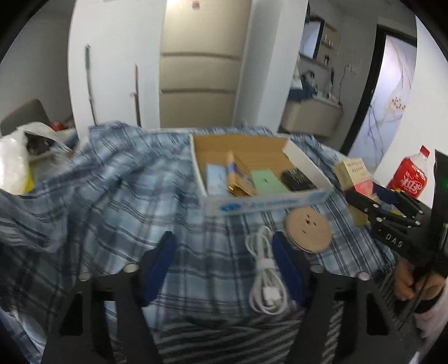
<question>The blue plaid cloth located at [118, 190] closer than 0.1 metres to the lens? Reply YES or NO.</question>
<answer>NO</answer>
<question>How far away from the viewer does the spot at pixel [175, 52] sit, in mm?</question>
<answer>745 millimetres</answer>
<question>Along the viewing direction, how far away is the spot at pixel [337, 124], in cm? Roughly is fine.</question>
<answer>157 centimetres</answer>
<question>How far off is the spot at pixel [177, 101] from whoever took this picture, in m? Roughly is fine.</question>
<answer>0.97 metres</answer>
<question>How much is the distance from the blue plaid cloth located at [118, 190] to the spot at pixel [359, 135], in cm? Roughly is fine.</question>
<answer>222 centimetres</answer>
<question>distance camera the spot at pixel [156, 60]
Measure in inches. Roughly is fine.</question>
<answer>42 inches</answer>
